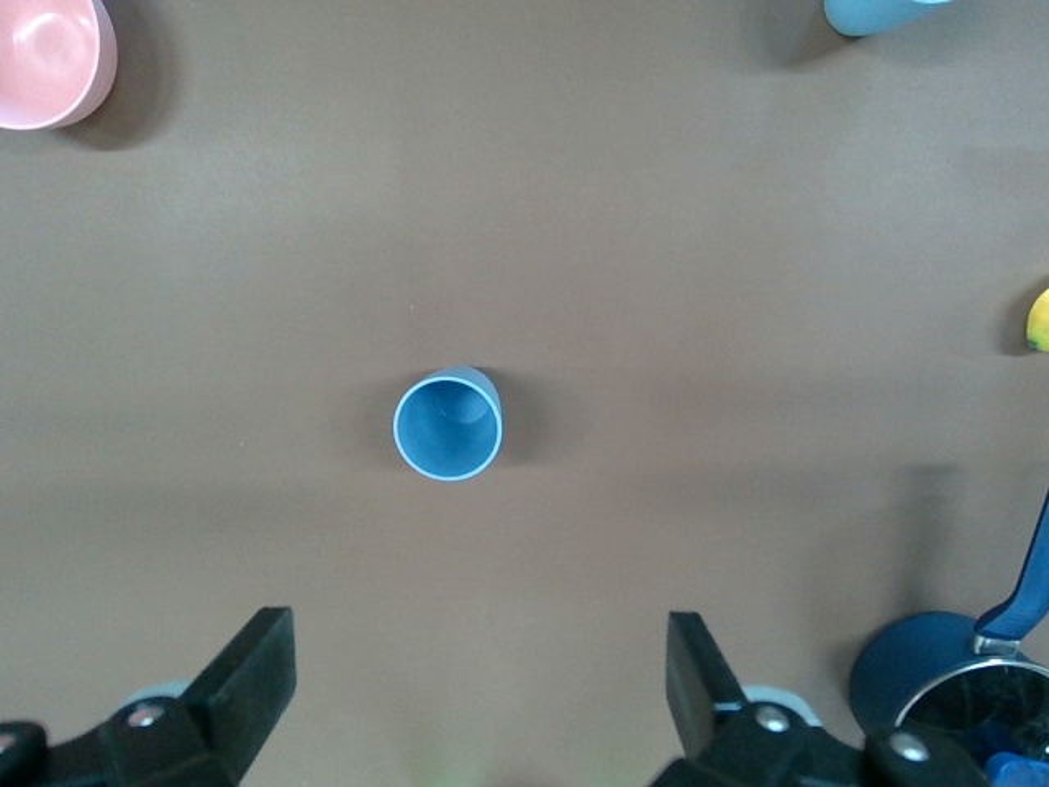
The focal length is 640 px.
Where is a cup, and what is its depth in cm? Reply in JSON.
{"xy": [449, 413], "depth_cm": 56.0}
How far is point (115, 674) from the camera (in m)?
0.631
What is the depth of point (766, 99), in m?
0.499
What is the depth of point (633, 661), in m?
0.617
